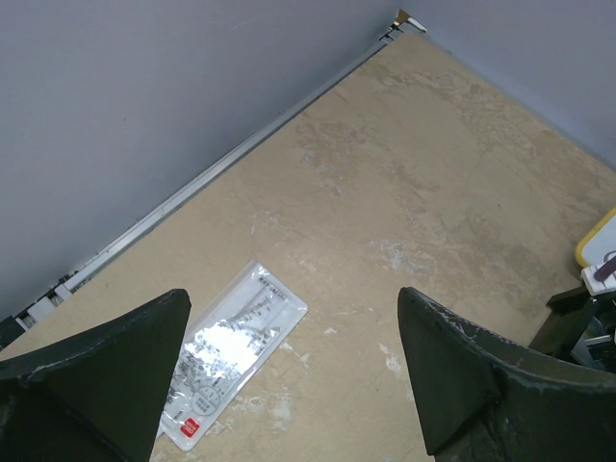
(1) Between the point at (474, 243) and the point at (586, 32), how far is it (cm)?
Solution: roughly 32.0 centimetres
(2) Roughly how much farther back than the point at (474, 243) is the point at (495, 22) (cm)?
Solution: roughly 9.2 centimetres
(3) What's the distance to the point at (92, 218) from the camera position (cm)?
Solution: roughly 39.6 centimetres
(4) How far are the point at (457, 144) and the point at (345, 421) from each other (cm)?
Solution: roughly 38.9 centimetres
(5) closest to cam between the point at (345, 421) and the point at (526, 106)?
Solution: the point at (345, 421)
